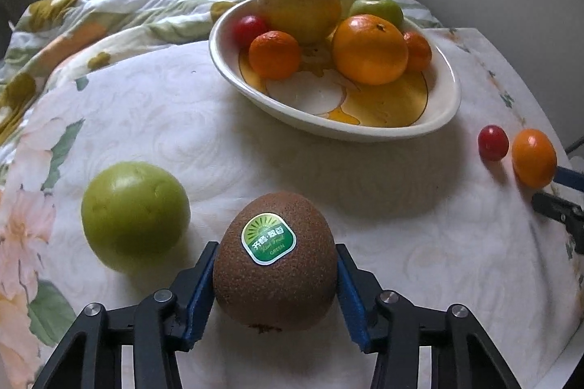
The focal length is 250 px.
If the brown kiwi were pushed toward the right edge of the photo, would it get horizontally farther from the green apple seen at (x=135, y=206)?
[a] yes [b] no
[a]
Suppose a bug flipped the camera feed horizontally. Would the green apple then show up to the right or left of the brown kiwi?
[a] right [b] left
[a]
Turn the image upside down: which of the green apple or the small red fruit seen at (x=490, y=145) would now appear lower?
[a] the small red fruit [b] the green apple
[a]
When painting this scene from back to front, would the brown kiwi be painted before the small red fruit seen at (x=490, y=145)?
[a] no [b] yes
[a]
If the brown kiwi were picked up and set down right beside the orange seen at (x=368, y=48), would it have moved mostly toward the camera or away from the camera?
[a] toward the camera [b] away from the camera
[b]
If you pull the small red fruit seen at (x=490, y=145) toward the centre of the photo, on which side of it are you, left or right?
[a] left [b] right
[a]
